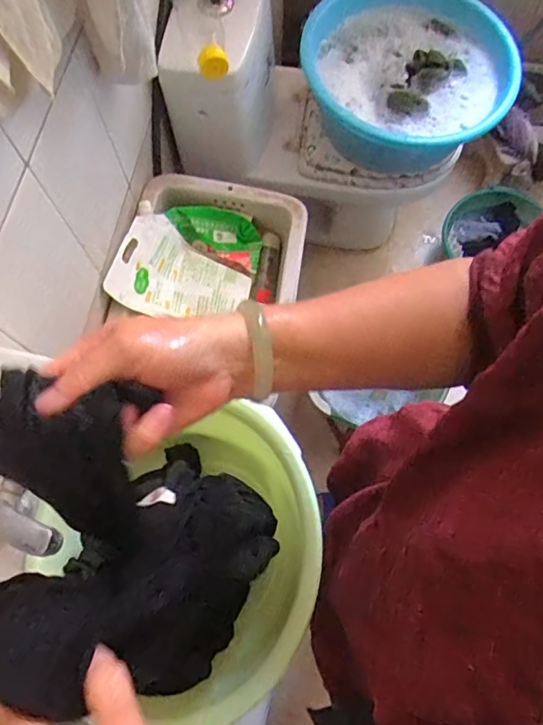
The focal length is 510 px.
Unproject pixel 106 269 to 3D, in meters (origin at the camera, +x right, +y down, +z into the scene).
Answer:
(-0.302, -0.170, 0.943)

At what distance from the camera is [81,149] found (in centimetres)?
78.8

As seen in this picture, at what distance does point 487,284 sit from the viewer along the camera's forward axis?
1.103ft

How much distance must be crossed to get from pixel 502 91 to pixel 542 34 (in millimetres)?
683

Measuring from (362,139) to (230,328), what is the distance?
2.904 feet

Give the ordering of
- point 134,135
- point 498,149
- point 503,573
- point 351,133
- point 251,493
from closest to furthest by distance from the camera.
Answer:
point 503,573 → point 251,493 → point 134,135 → point 351,133 → point 498,149

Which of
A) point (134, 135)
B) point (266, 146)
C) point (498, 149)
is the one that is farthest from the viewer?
point (498, 149)

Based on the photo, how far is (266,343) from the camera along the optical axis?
313mm

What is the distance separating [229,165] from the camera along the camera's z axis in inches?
45.99

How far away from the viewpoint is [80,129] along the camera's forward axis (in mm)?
767

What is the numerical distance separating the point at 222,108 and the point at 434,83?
0.452 meters

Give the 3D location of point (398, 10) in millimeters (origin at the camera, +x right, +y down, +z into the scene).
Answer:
(284, -786, 1123)

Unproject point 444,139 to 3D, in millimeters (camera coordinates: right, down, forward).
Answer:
(343, -445, 1006)

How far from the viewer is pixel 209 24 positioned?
3.227 ft

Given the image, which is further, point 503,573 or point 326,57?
point 326,57

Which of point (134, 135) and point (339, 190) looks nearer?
point (134, 135)

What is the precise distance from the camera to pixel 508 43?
108.1cm

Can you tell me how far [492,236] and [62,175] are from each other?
126.5 centimetres

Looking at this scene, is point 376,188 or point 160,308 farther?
point 376,188

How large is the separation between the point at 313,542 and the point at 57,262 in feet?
1.779

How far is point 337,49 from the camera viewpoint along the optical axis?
1.081 meters

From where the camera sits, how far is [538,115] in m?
1.658

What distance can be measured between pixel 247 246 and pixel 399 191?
43.1 centimetres
